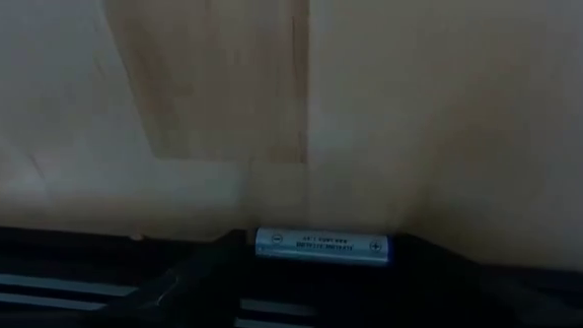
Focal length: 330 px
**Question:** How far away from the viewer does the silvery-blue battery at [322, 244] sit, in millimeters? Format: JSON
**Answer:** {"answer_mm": 93}

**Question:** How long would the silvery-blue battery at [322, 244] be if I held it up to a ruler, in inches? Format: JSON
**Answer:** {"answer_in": 1.5}

